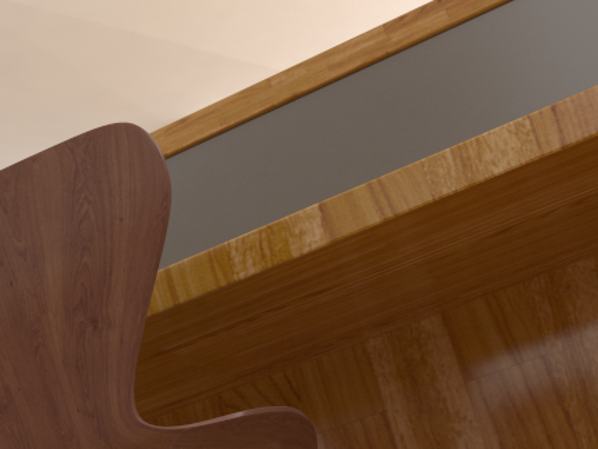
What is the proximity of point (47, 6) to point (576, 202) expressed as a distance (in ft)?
16.8

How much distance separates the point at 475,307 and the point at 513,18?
436 millimetres

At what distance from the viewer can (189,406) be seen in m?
1.83

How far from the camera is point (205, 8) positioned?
21.4 ft

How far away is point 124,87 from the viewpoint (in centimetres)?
735

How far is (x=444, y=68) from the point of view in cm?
186

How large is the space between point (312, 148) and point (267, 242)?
58 centimetres

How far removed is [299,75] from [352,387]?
1.66ft

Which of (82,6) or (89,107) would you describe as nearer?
(82,6)

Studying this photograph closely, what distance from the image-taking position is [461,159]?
4.21 ft

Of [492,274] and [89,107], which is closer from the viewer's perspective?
[492,274]

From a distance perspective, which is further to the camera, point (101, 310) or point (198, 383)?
point (198, 383)

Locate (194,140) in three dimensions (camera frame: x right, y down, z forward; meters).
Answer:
(-0.17, -0.13, 1.98)

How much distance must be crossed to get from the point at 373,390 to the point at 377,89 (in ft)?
1.53

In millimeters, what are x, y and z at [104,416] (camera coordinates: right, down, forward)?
(-188, 185, 1162)

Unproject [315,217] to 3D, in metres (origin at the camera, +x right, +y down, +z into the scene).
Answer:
(0.02, -0.01, 1.33)

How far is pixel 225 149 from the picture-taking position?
1962mm

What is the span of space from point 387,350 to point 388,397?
0.22 ft

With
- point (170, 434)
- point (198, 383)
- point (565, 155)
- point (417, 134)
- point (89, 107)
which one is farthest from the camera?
point (89, 107)

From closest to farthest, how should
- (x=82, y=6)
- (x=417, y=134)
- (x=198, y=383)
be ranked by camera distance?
(x=198, y=383) < (x=417, y=134) < (x=82, y=6)

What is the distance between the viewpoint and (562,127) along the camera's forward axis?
125 centimetres

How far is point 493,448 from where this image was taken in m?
1.65

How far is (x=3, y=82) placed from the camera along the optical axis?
7.07 meters
